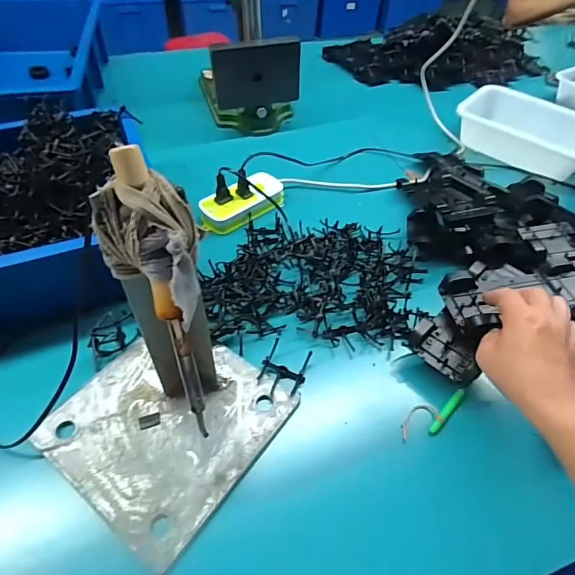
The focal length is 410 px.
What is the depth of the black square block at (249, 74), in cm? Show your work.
Opposite edges: (212, 73), (299, 73)
Physical span ≈ 15.2 cm
Apparent span = 299 − 212 = 87 px
Depth = focal length × physical span ÷ apparent span = 410 × 15.2 ÷ 87 = 71.6 cm
